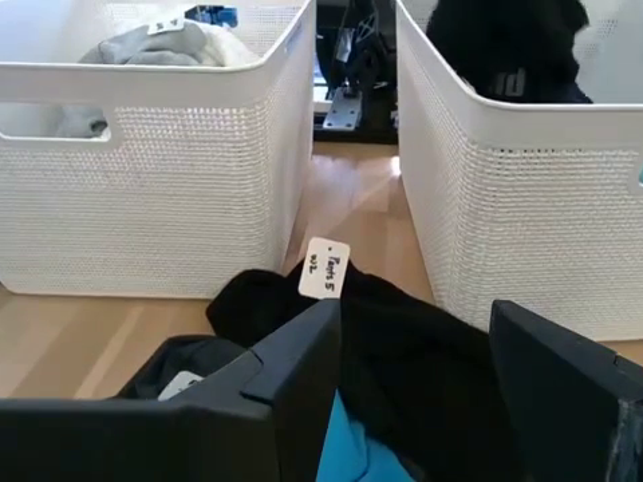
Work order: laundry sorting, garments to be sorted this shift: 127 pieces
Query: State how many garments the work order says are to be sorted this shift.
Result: The work order lists 127 pieces to be sorted this shift.
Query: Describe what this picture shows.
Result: A dark gripper is reaching toward a pile of black, dark grey and blue fabric with white tags, on a light wooden surface in front of two white woven-look baskets holding more cloth items.
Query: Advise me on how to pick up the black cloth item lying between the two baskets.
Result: Pinch a raised fold of the fabric away from the tag, then lift slowly so that nothing else comes up with it.
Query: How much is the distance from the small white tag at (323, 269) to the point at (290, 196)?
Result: They're about 4.8 inches apart.
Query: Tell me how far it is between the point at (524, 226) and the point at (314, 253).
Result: Estimated: 6.6 inches.
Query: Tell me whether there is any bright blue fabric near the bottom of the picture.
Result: Yes, some bright blue fabric is visible there.
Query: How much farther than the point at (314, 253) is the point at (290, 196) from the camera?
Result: 3.6 inches farther.
